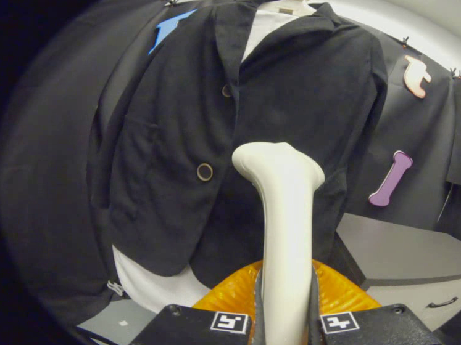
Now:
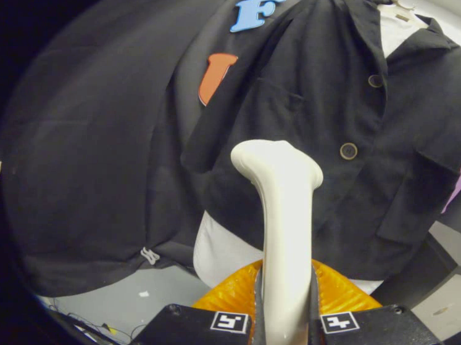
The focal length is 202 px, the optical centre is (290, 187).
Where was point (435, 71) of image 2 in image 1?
[310, 60]
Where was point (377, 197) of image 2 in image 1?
[246, 216]
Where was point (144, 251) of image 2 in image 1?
[109, 284]
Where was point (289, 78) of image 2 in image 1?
[149, 108]
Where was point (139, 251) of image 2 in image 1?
[106, 284]
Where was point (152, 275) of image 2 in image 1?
[124, 305]
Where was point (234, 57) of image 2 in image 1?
hidden
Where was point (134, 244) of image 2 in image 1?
[99, 279]
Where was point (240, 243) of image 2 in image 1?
[148, 273]
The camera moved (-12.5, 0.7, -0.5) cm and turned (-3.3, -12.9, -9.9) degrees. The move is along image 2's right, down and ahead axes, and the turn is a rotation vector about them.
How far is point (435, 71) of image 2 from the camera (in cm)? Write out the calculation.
Same point in image 1: (310, 60)
Lens distortion: too large to triangulate
Estimated depth ≈ 21.4 cm
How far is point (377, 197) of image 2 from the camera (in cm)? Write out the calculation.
Same point in image 1: (246, 216)
Lens distortion: too large to triangulate
Estimated depth ≈ 26.3 cm
